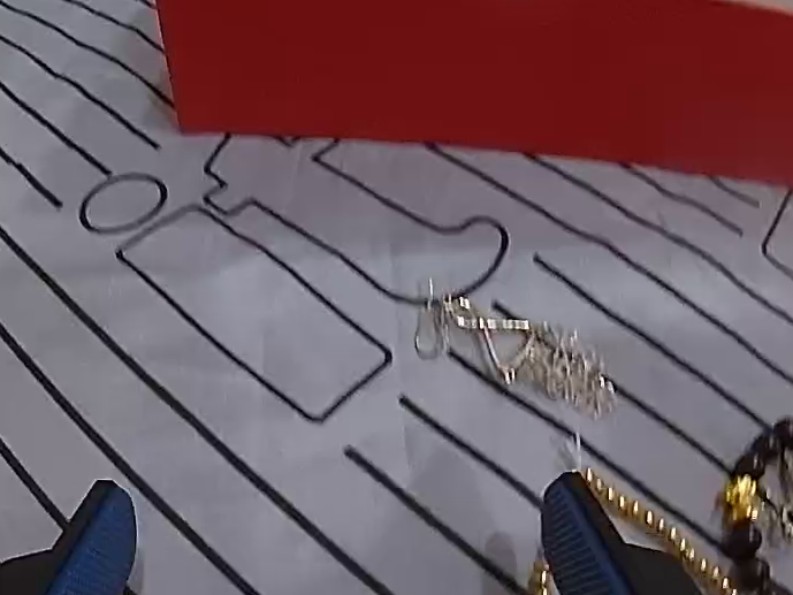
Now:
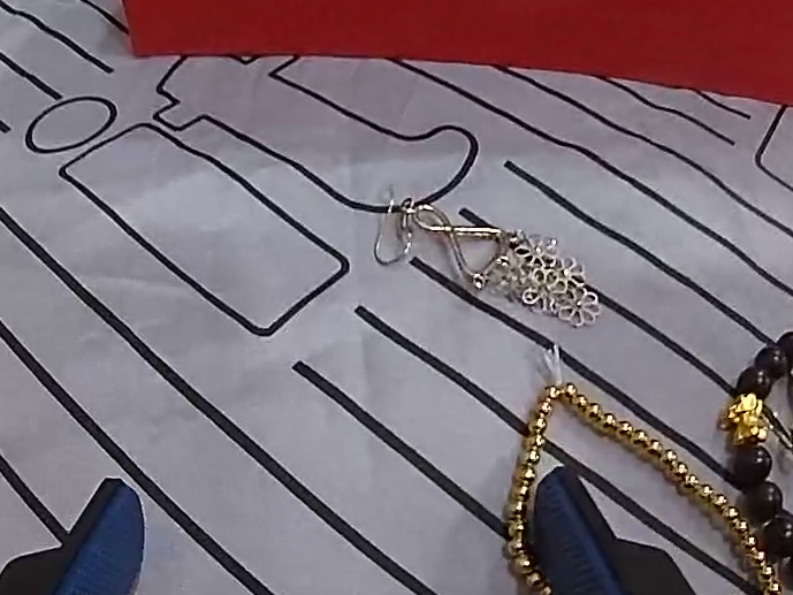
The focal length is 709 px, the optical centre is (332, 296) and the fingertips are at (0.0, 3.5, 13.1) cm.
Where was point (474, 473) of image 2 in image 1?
[505, 551]
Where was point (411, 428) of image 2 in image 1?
[449, 509]
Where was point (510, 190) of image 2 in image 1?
[538, 284]
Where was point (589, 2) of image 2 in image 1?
[613, 99]
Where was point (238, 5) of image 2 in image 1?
[282, 92]
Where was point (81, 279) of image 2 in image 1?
[142, 362]
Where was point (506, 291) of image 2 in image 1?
[533, 383]
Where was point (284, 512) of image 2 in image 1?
[337, 584]
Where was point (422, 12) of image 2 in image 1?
[455, 104]
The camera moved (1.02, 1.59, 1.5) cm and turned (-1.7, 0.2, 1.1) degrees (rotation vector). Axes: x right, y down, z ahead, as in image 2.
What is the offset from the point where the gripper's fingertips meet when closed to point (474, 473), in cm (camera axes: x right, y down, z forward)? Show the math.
Match in image 1: (505, 551)
Lens distortion: too large to triangulate
Depth ≈ 12.5 cm
Right of the camera = (x - centre x) × depth / focal length = (474 - 332) × 12.5 / 709 = 2.5 cm
Down from the camera = (y - centre y) × depth / focal length = (473 - 296) × 12.5 / 709 = 3.1 cm
Offset = (right, down, depth) - fingertips = (2.5, 3.1, 12.5) - (0.0, 3.5, 13.1) = (2.5, -0.4, -0.6) cm
If I closed now, would that point be between the fingertips? maybe
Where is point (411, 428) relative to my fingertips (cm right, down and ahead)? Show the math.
Match in image 1: (449, 509)
Lens distortion: too large to triangulate
Depth ≈ 13.1 cm
Right of the camera = (x - centre x) × depth / focal length = (411 - 332) × 13.1 / 709 = 1.5 cm
Down from the camera = (y - centre y) × depth / focal length = (428 - 296) × 13.1 / 709 = 2.4 cm
Offset = (right, down, depth) - fingertips = (1.5, 2.4, 13.1) - (0.0, 3.5, 13.1) = (1.5, -1.1, 0.0) cm
If I closed now, would that point be between the fingertips? yes
